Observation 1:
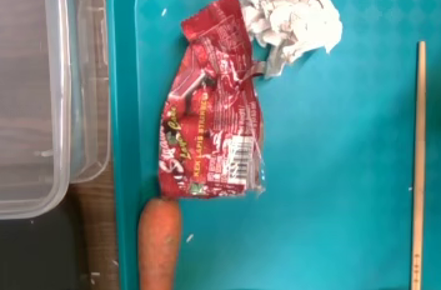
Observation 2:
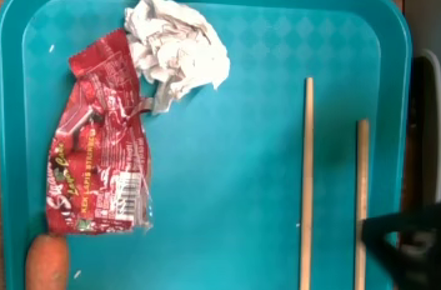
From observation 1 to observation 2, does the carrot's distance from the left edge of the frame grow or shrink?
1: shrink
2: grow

1

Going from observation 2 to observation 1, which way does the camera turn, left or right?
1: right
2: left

2

